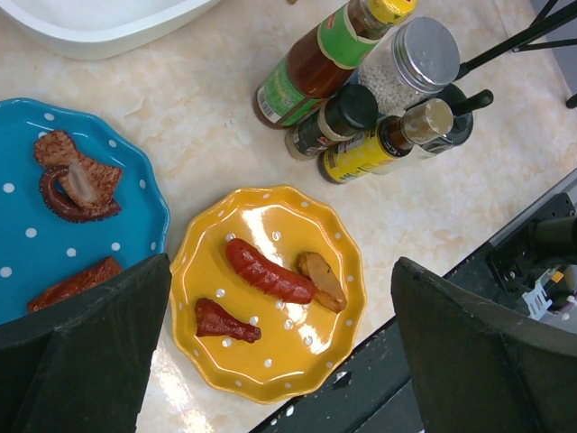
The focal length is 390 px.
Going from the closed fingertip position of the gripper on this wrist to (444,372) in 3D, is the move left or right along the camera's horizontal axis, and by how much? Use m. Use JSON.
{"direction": "right", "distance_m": 0.045}

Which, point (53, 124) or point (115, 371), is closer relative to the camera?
point (115, 371)

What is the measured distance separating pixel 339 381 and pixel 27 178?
0.34 m

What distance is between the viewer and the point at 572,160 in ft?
2.03

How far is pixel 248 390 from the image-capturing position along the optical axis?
1.117 feet

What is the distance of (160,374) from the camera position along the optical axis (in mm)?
327

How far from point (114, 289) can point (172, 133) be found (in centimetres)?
28.0

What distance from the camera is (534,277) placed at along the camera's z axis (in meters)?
0.53

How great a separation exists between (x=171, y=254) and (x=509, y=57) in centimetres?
56.9

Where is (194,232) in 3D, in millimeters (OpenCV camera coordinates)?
(-82, 14, 338)

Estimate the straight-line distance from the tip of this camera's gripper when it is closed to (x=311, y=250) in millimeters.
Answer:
248

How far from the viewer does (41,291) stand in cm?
29.0

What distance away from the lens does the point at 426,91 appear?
31.0 centimetres

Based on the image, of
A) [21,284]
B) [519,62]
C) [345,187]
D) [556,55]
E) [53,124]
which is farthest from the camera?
[556,55]

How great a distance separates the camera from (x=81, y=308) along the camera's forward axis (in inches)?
3.57

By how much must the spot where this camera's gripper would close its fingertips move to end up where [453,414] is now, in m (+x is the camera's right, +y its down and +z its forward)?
(0.046, 0.030, -0.051)

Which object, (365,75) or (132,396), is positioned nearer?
(132,396)

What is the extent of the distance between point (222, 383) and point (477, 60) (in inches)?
18.94

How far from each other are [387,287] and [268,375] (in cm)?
16.6

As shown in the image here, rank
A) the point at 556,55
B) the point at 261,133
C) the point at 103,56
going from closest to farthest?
1. the point at 103,56
2. the point at 261,133
3. the point at 556,55

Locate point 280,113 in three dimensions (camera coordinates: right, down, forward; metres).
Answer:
(-0.008, -0.098, 0.369)

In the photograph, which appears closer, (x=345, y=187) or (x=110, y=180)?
(x=110, y=180)

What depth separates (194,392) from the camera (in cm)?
33.7

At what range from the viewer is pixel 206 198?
36.6cm

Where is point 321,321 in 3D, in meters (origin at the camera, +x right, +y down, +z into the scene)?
(0.032, 0.104, 0.388)

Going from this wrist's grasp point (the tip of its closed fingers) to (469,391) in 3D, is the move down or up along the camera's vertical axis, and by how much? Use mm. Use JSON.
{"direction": "down", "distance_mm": 21}

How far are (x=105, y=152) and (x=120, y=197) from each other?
0.04m
